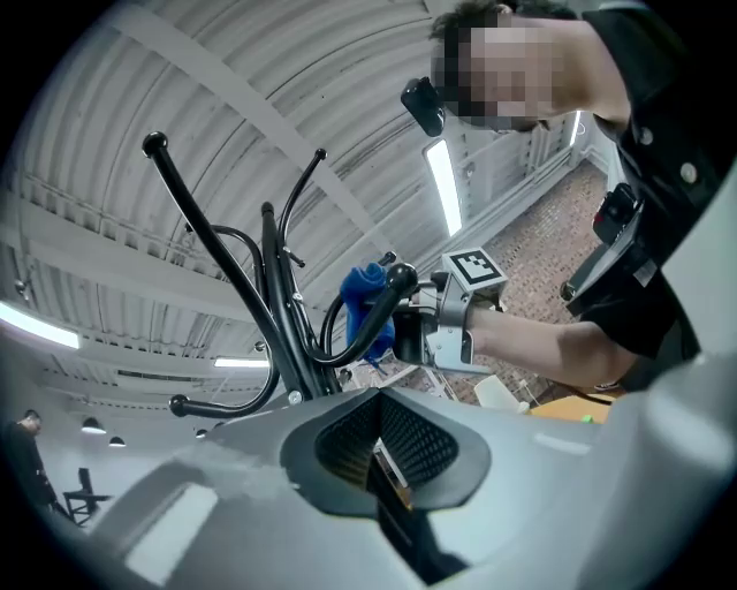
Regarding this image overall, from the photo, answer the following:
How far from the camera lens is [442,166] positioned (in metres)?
1.093

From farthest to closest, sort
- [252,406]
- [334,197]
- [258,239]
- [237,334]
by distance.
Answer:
1. [237,334]
2. [258,239]
3. [334,197]
4. [252,406]

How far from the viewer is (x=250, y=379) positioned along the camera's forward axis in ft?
10.562

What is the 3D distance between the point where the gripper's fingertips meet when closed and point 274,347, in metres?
0.098

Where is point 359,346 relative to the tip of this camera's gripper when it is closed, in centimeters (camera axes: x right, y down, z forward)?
(-1.9, -2.1, 1.0)

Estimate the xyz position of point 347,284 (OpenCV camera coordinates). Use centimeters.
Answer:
(-3.5, -2.1, 20.9)

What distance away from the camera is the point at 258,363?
2.066 m

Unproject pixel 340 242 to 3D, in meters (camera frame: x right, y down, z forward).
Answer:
(-0.427, -0.710, 2.018)

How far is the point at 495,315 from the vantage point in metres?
0.191

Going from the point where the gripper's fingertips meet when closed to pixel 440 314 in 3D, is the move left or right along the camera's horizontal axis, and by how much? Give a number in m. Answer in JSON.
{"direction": "right", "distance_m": 0.065}

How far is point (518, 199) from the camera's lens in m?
2.258

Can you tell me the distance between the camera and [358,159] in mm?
1329

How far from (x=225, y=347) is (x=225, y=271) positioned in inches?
130.51

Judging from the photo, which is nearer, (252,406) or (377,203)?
(252,406)

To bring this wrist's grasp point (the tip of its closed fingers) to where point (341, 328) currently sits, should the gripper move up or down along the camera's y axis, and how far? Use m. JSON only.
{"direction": "down", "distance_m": 0.436}

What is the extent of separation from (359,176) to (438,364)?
183.3 centimetres

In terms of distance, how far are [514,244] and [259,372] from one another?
5430mm

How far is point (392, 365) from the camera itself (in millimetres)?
2712

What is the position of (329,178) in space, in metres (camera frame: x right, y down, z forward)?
(-0.347, -0.936, 1.133)

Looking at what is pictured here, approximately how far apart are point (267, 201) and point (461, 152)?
7.364 ft

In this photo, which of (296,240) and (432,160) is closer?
(432,160)

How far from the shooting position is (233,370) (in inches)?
104.74

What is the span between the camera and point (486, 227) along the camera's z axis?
2508 millimetres

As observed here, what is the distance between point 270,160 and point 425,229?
2130 millimetres

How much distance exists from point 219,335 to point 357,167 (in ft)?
9.504

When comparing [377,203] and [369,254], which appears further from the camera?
[369,254]

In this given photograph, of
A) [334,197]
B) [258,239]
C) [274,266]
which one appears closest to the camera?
[274,266]
